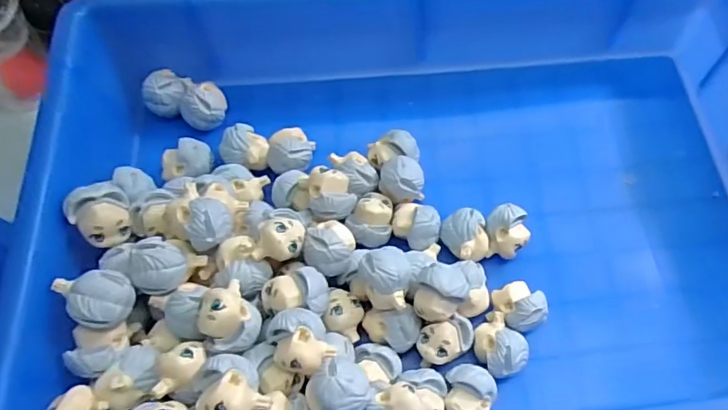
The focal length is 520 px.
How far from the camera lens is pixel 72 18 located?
0.947 ft

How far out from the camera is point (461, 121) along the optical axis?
1.046ft

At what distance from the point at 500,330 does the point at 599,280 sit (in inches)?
2.67

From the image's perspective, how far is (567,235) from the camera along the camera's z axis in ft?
0.90

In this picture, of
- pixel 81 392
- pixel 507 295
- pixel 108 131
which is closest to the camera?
pixel 81 392

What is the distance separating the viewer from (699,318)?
0.24 m

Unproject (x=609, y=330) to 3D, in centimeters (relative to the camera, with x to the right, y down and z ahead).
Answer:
(12.6, 6.4, 24.5)

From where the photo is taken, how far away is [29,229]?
0.24 meters

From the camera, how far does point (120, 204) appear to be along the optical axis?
0.845ft

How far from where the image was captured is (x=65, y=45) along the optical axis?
0.29 metres

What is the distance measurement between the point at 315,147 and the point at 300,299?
107 mm

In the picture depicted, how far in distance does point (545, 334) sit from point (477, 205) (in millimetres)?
81

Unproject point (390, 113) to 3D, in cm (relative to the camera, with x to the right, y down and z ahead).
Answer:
(1.8, -5.6, 32.4)

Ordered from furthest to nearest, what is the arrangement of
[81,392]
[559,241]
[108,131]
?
[108,131] > [559,241] > [81,392]

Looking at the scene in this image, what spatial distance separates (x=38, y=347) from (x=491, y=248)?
202mm

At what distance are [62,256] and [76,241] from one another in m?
0.01

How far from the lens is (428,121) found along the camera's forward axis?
320 millimetres

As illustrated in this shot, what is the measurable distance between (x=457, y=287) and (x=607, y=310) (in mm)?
90

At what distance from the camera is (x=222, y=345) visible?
221 mm

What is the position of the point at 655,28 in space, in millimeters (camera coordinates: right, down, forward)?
(184, -111, 309)

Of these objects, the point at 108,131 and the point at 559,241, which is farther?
the point at 108,131

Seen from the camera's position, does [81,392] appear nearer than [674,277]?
Yes

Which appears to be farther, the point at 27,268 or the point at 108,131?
the point at 108,131
